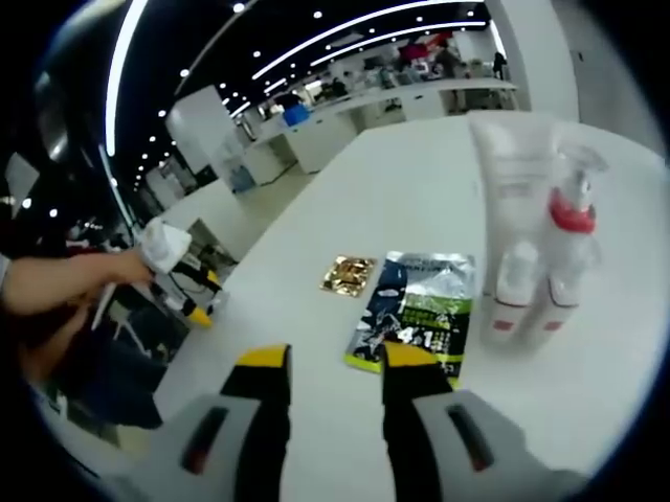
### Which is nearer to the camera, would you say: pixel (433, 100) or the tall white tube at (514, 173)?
The tall white tube at (514, 173).

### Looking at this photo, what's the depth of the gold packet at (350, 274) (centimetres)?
30.0 centimetres.

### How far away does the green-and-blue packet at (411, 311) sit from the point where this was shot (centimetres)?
21.7 centimetres.

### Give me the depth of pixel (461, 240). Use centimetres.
26.1 centimetres.

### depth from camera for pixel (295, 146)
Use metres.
2.652 metres.

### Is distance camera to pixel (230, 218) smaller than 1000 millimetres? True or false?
False.

